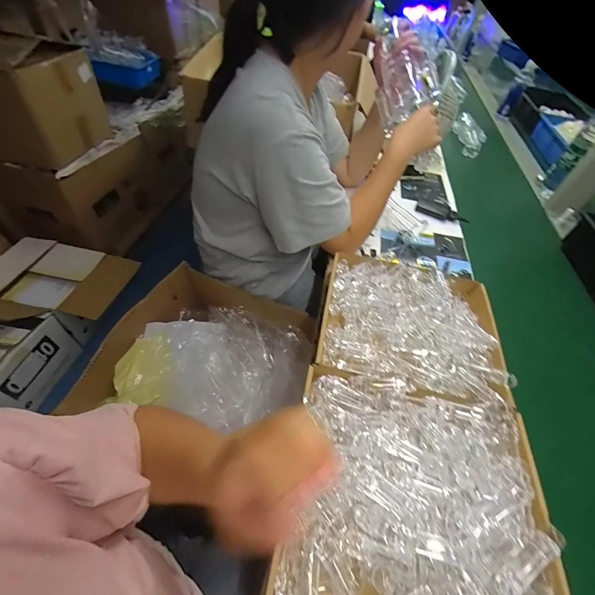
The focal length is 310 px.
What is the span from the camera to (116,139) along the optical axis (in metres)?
1.46

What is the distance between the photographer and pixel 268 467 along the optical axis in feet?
0.61

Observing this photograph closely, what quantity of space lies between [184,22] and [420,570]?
276.2 cm

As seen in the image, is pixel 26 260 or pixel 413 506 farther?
pixel 26 260

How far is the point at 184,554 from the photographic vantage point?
45.6cm

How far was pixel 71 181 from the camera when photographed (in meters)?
1.23

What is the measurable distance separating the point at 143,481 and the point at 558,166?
1311 mm

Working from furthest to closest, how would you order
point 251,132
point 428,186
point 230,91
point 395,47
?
1. point 428,186
2. point 395,47
3. point 230,91
4. point 251,132

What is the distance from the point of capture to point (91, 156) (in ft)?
4.48

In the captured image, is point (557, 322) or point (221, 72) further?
point (557, 322)

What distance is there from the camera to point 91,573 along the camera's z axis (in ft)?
0.70

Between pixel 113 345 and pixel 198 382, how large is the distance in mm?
229

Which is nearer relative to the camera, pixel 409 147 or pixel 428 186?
pixel 409 147

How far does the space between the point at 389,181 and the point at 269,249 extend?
0.30 m

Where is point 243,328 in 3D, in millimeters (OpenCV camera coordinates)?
(-143, 81, 804)

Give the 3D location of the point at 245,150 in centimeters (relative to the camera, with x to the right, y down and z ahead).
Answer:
(-9.1, -25.8, 53.8)

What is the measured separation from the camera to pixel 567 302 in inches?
27.15

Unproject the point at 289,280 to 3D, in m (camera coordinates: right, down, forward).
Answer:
(-0.020, -0.045, 0.802)

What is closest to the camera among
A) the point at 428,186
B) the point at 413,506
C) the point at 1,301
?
the point at 413,506

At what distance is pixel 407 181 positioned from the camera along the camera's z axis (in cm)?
96.7

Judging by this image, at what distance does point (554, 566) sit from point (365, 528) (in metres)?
0.21

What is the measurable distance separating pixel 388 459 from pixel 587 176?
1.03 m

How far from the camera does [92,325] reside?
1.31 m
